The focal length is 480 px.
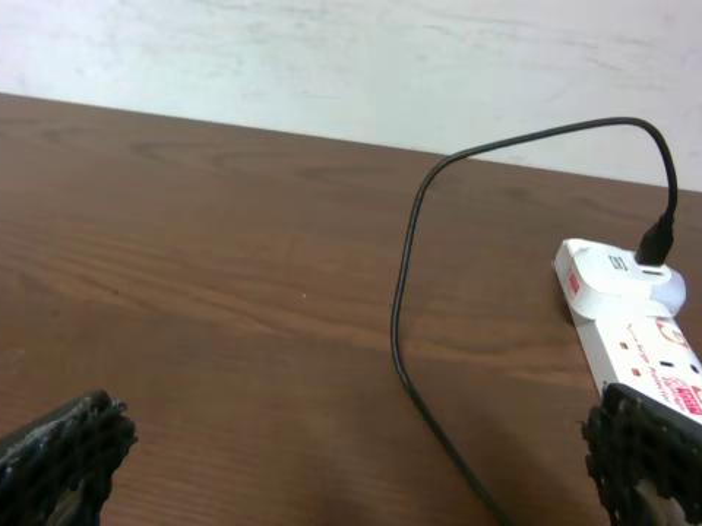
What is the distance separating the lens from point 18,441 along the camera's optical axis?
0.07 m

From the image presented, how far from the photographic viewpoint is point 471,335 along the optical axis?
32.5cm

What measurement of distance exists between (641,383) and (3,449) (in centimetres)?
28.9

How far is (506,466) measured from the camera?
24.9cm

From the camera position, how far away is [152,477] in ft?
0.76

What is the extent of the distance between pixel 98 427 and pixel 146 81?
0.61 metres

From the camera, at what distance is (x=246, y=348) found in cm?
30.3

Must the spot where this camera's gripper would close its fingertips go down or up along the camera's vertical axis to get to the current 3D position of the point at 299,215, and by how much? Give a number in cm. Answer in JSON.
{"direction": "up", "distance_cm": 7.8}

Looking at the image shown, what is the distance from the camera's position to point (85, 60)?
1.932 feet

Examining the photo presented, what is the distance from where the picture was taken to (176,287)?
346 mm

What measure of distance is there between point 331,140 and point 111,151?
250mm

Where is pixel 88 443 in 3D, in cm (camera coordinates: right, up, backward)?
(-4.4, -3.0, -7.9)

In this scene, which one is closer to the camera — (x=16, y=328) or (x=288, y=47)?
(x=16, y=328)

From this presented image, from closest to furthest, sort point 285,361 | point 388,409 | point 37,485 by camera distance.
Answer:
1. point 37,485
2. point 388,409
3. point 285,361

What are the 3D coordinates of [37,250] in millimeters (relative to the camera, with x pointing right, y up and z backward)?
(-246, 10, -368)

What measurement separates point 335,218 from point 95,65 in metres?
0.40

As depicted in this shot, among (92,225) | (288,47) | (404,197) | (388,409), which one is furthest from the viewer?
(288,47)

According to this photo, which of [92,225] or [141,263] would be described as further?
[92,225]

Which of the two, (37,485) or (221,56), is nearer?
(37,485)

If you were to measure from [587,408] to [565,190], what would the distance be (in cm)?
30.1

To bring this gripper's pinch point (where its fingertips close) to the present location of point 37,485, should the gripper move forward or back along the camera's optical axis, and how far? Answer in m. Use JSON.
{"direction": "back", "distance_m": 0.028}

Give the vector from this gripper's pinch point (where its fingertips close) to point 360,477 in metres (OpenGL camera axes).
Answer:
(0.006, -0.073, -0.143)

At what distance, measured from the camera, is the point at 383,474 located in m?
0.24

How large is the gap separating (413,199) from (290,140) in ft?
0.61

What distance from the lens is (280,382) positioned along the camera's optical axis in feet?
0.93

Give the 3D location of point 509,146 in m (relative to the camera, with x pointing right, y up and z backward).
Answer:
(0.189, 0.139, -0.564)

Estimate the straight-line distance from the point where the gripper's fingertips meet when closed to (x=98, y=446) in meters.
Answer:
0.04
